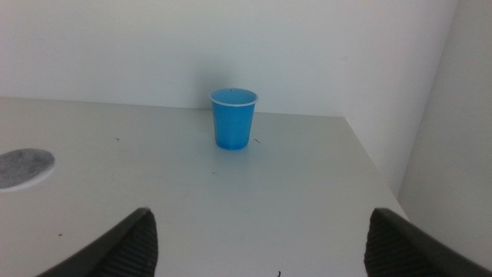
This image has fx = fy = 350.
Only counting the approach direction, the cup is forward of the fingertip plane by 372mm.
